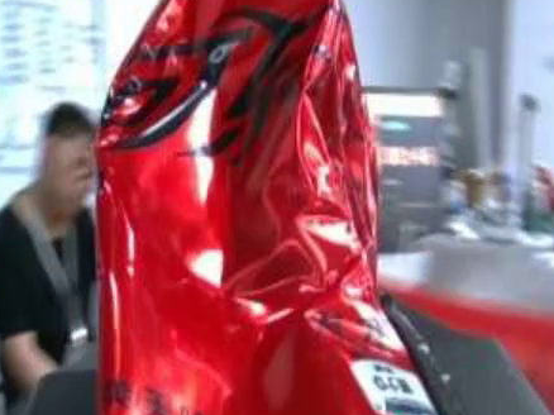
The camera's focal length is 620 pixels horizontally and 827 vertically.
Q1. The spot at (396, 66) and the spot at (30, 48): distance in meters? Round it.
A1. 3.6

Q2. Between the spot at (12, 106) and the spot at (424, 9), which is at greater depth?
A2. spot at (424, 9)

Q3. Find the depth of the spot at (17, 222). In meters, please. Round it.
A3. 1.8

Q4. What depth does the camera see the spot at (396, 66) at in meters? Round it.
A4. 5.6

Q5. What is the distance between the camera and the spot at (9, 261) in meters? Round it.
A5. 1.7

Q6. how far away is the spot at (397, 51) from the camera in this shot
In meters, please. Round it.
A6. 5.6

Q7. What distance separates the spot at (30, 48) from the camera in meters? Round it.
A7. 2.7

